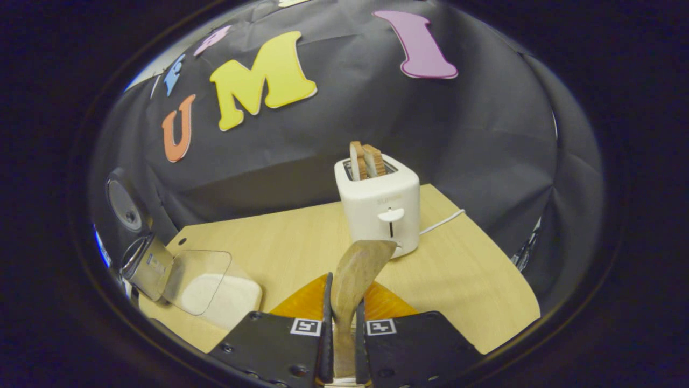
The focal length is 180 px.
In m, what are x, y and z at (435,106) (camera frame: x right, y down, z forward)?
(0.235, -0.292, 0.323)

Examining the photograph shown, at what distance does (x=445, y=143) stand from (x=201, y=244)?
2.790 ft

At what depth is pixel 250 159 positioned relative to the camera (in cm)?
47.1

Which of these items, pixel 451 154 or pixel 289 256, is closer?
pixel 289 256

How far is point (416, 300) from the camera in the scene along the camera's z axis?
0.688ft

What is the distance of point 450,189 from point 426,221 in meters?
0.20

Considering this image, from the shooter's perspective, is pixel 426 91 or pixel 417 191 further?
pixel 426 91

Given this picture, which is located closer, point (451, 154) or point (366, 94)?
point (366, 94)

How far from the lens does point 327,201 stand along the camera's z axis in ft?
1.78

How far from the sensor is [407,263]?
28.0 centimetres

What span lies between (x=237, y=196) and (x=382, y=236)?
1.761ft

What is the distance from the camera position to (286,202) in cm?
55.5

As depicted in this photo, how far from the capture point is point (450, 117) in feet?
1.09

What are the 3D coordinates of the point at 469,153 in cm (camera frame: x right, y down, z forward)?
(35.6, -17.9, 37.4)

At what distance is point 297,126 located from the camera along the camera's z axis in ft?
1.33

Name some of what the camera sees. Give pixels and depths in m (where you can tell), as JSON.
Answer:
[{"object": "spoon", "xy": [356, 275]}, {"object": "bowl", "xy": [210, 289]}, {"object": "toaster", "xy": [382, 209], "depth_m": 0.249}]

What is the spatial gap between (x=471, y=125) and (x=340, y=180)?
1.314 ft

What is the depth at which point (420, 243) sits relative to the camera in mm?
311
